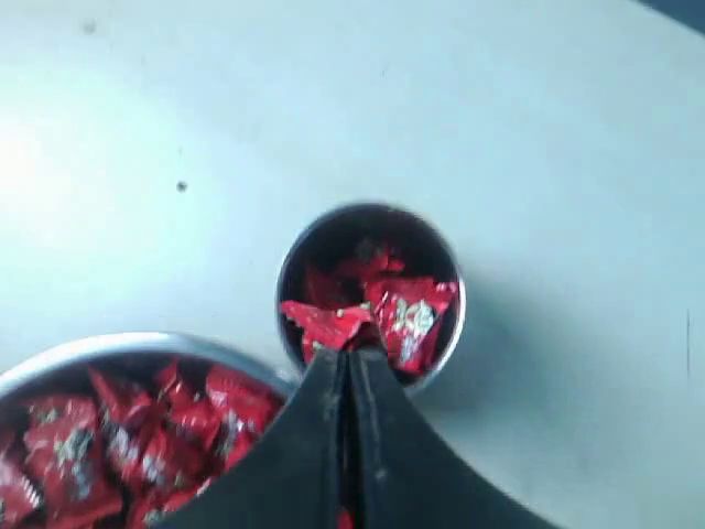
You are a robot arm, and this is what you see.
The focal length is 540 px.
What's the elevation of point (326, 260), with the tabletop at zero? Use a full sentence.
Point (326, 260) is 6.2 centimeters above the tabletop.
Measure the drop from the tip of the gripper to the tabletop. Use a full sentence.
The fingertips are 13.7 centimeters off the tabletop.
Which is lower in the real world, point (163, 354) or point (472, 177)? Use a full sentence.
Of point (163, 354) and point (472, 177), point (472, 177) is lower.
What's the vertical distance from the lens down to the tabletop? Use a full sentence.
The lens's height over the tabletop is 26.1 centimeters.
